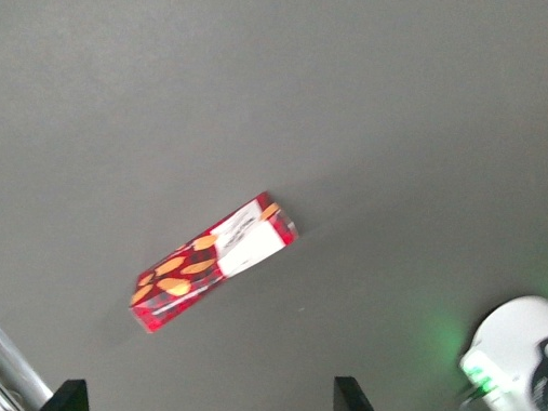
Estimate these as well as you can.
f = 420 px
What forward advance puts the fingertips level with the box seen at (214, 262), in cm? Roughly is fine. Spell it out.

Thirty-four centimetres

